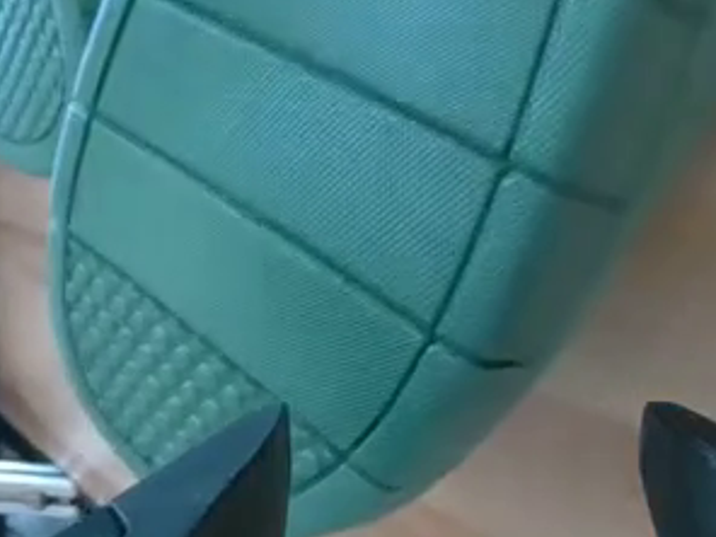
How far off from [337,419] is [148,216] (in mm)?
55

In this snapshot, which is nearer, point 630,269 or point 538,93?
point 538,93

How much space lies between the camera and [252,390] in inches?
5.18

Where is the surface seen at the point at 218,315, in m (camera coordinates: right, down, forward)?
(-0.023, 0.008, 0.136)

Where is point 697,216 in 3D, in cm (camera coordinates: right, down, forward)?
(6.3, -1.0, 14.3)

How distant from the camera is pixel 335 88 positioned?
118mm

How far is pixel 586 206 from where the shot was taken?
3.88 inches

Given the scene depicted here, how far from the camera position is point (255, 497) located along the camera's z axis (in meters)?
0.083

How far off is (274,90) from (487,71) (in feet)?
0.126

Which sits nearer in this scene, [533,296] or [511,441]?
[533,296]

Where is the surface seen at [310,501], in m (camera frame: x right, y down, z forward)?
(-0.007, 0.038, 0.126)

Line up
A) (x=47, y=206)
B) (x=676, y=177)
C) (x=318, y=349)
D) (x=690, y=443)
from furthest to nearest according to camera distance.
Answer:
(x=47, y=206) → (x=676, y=177) → (x=318, y=349) → (x=690, y=443)

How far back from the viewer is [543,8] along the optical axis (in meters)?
0.097

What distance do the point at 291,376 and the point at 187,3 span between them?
0.217ft

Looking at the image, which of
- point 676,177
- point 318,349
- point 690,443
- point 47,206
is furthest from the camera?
point 47,206

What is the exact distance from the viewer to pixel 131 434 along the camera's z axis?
6.03 inches

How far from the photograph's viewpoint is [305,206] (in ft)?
0.402

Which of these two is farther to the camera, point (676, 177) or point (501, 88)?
point (676, 177)

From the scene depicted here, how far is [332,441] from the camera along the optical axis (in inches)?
4.77

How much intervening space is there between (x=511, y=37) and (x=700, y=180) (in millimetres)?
63

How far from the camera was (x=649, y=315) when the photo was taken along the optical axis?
0.501ft

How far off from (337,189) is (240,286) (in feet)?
0.086

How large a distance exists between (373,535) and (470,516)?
0.041 m
